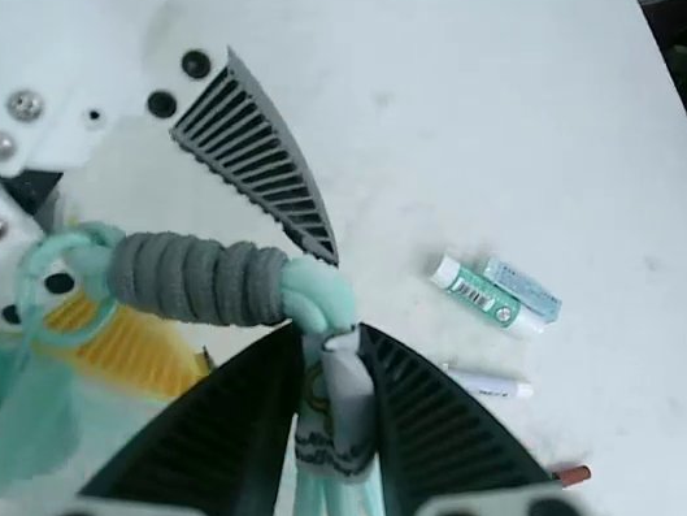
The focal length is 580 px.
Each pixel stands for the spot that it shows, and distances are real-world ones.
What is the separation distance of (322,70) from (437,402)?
29.8cm

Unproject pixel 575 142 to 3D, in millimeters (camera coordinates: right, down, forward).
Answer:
(163, -81, 405)

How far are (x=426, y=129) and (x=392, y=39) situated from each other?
0.212ft

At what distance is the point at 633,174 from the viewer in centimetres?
41.0

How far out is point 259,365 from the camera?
0.378 ft

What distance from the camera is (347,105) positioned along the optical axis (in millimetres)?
366

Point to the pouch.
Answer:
(24, 426)

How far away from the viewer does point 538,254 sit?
0.381m

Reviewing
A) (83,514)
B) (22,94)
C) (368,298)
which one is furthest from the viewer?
(368,298)

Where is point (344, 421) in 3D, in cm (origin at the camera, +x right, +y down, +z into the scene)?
(0.0, 3.1, 11.3)

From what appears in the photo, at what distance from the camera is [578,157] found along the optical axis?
1.323ft

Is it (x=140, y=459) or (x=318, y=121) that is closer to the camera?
(x=140, y=459)

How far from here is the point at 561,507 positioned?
0.079m

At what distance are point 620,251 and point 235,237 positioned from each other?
0.849ft

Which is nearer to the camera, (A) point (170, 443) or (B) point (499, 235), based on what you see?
(A) point (170, 443)

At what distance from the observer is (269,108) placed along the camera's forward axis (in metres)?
0.136

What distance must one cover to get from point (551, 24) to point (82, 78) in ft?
1.297

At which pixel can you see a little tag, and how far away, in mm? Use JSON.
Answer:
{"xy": [330, 413], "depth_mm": 116}

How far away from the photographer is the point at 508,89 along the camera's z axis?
401 mm
